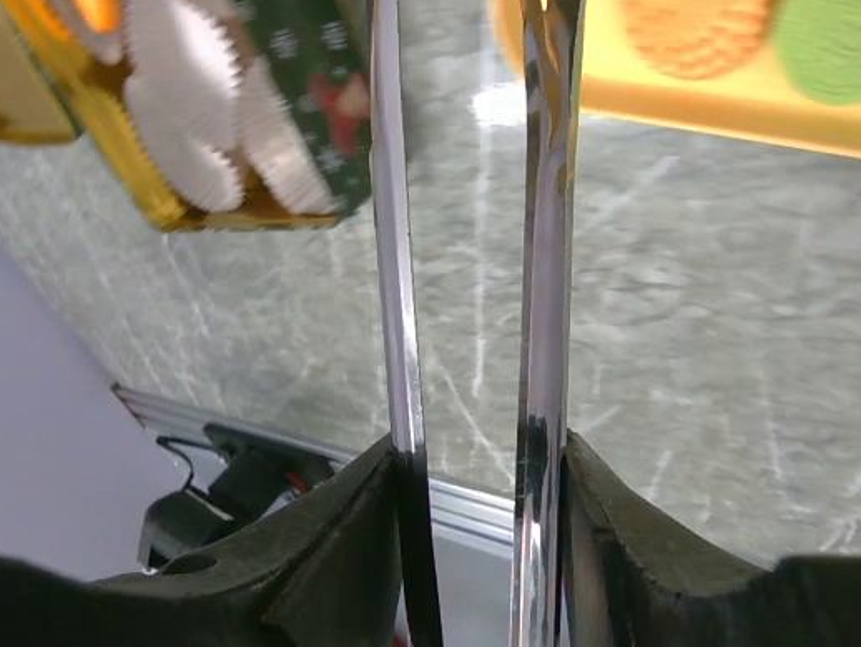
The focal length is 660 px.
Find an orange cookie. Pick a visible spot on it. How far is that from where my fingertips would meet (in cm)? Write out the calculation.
Where the fingertips would meet: pixel (482, 444), depth: about 14.9 cm
Orange cookie: pixel (695, 20), depth: about 20.5 cm
Forward = object depth - fingertip depth = 20.5 - 14.9 = 5.6 cm
Right of the fingertips: about 6.5 cm
Down from the fingertips: about -12.7 cm
Straight-line distance = sqrt(forward^2 + right^2 + down^2) = sqrt(5.6^2 + 6.5^2 + (-12.7)^2) = 15.3 cm
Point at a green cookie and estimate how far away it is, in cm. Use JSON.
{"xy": [856, 29], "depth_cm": 18.9}
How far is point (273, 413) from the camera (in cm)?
63.3
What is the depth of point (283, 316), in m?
0.495
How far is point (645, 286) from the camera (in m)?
0.306
